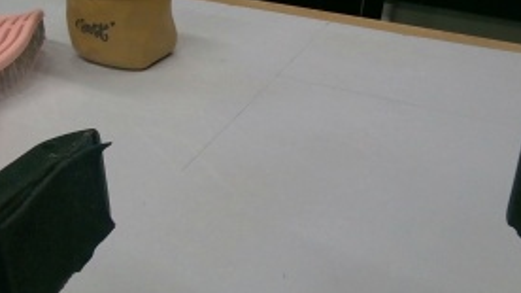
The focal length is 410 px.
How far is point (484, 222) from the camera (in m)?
0.195
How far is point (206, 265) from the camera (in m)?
0.170
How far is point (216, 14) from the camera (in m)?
0.448
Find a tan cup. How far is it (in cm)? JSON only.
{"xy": [121, 29], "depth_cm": 30.0}
